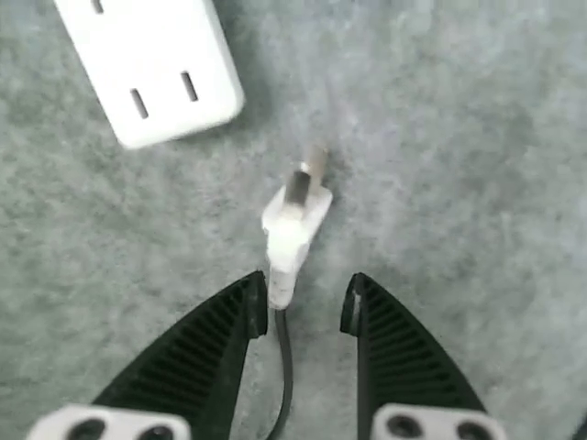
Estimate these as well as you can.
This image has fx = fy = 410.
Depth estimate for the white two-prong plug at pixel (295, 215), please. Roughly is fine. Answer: 11 cm
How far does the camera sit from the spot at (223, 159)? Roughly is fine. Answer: 12 cm
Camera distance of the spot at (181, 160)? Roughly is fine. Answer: 12 cm
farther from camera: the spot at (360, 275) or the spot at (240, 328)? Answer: The spot at (360, 275)
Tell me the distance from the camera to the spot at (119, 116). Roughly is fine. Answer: 10 cm
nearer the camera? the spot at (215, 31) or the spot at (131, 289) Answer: The spot at (215, 31)
